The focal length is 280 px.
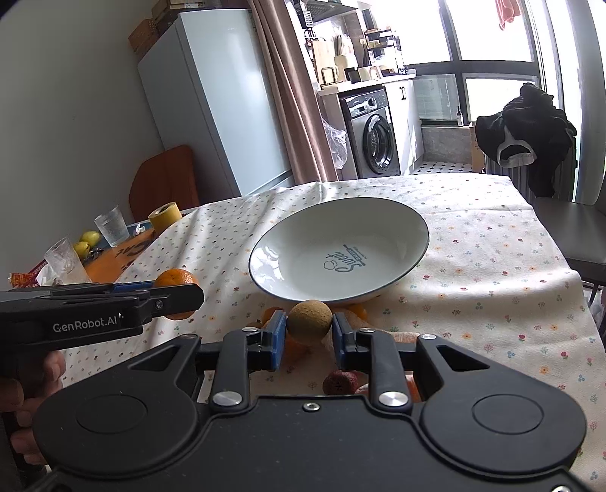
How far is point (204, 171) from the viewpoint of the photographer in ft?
3.864

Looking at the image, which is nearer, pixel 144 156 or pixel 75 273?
pixel 75 273

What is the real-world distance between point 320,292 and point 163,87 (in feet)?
4.235

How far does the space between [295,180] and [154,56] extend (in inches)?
37.85

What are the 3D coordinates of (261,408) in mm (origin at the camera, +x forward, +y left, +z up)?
(54, 11, -35)

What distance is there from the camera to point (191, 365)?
7.6cm

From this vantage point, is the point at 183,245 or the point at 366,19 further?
the point at 366,19

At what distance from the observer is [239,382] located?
0.064 meters

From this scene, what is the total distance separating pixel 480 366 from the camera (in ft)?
0.217

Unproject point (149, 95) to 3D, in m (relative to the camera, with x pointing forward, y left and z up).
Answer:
(1.125, 0.833, 0.794)

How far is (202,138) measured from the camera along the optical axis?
1.068m

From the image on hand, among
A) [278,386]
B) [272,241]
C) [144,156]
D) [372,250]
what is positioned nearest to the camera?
[278,386]

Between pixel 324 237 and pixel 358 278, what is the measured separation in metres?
0.104

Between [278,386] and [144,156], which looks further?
[144,156]

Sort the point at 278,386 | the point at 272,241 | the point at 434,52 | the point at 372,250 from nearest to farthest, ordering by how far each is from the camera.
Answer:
the point at 278,386 → the point at 372,250 → the point at 272,241 → the point at 434,52

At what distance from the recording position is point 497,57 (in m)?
1.648

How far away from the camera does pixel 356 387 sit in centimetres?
18.6

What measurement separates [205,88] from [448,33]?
232.2 cm

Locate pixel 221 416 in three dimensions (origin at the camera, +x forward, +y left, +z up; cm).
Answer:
(5.0, 1.9, -3.6)

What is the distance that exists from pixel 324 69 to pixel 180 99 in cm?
94.8

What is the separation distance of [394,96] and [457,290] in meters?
2.237

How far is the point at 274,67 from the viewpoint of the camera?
110.7 cm

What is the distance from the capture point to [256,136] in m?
1.159
